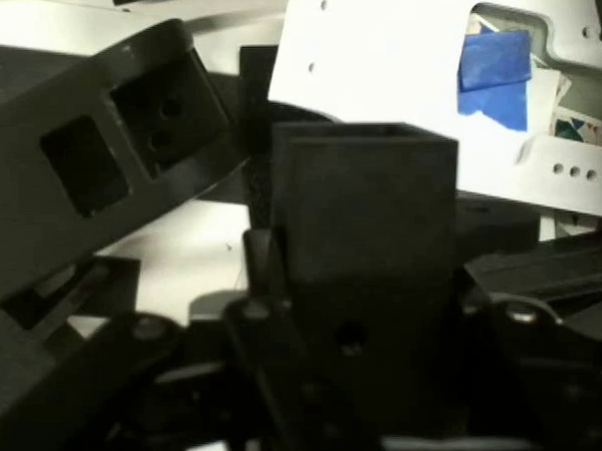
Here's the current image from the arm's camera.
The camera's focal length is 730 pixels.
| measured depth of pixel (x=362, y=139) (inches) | 5.8 |
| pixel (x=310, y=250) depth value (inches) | 5.7 |
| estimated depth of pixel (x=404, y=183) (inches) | 5.8 |
